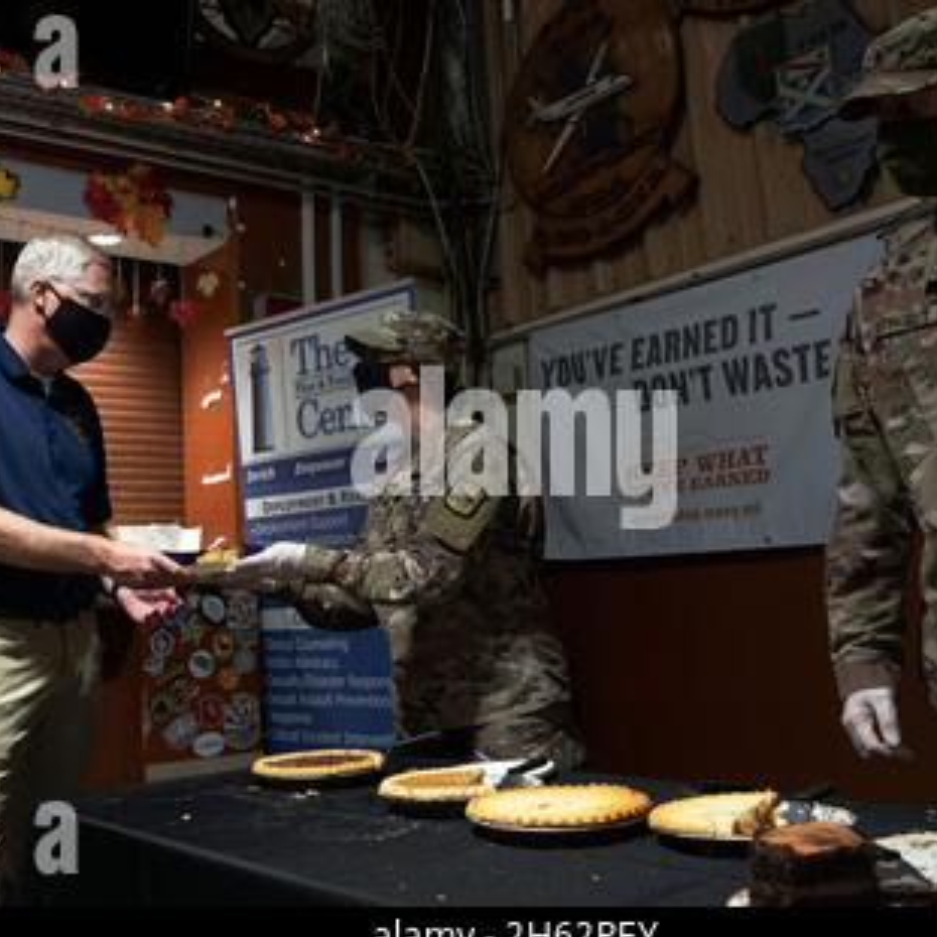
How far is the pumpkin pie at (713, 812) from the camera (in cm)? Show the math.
Edge pixels: (646, 820), (774, 814)
Physical size ≈ 15.4 cm
Apparent size = √((774 - 646)² + (820 - 814)²) = 128 px
Focal length ≈ 1140 px
Distance from the camera = focal length · physical size / apparent size = 1140 · 15.4 / 128 = 137.2 cm
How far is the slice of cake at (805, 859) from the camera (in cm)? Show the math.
Edge pixels: (748, 865), (876, 862)
Physical size ≈ 11.4 cm
Apparent size = √((876 - 748)² + (865 - 862)²) = 128 px
Distance from the camera = focal length · physical size / apparent size = 1140 · 11.4 / 128 = 101.5 cm
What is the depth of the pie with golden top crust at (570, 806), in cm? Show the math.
Edge pixels: (464, 812), (652, 802)
Physical size ≈ 24.5 cm
Apparent size = √((652 - 464)² + (812 - 802)²) = 188 px
Distance from the camera = focal length · physical size / apparent size = 1140 · 24.5 / 188 = 148.6 cm
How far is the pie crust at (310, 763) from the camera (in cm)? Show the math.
Edge pixels: (250, 769), (386, 761)
Physical size ≈ 24.0 cm
Apparent size = √((386 - 250)² + (769 - 761)²) = 136 px
Distance from the camera = focal length · physical size / apparent size = 1140 · 24.0 / 136 = 201.2 cm
